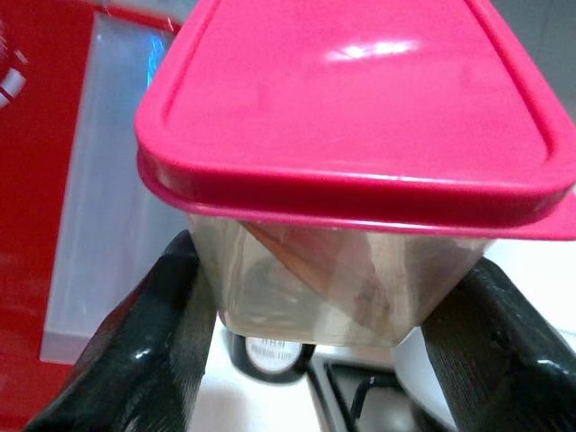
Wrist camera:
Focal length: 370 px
Q: Where along the depth axis is the pink lid at x=359, y=107, counting from the camera? (in mm) Reply in plain English.
A: It's about 61mm away.
Q: At what distance from the camera does point x=165, y=63 appear? (in mm) Reply in plain English.
A: Estimated at 64mm.
Q: I'd like the distance from the camera to point x=218, y=76. (in mm) Reply in plain English.
A: It's about 64mm away.
